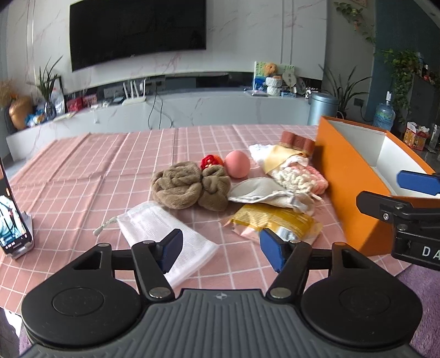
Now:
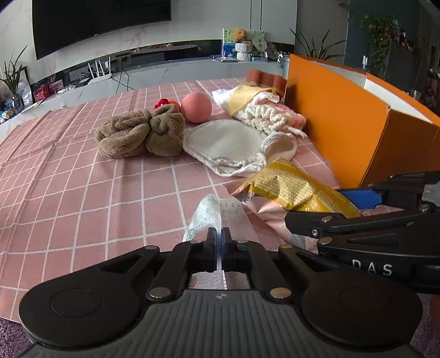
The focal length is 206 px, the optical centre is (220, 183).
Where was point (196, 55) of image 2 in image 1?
[227, 84]
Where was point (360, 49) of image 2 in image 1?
[384, 85]
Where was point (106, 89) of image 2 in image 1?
[140, 112]
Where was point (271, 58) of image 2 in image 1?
[300, 93]
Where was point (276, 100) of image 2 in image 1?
[305, 164]
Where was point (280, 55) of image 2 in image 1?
[308, 91]
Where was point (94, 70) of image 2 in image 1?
[129, 90]
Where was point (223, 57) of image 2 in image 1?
[253, 90]
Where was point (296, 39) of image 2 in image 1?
[324, 75]
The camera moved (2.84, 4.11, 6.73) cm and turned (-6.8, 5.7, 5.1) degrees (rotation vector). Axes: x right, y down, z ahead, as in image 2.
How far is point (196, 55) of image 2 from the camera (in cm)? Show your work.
Same point in image 1: (227, 84)
Lens distortion: too large to triangulate
Depth by eye ~ 152.1 cm
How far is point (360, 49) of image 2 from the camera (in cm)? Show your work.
Same point in image 1: (384, 85)
Lens distortion: too large to triangulate
Depth by eye ~ 168.1 cm
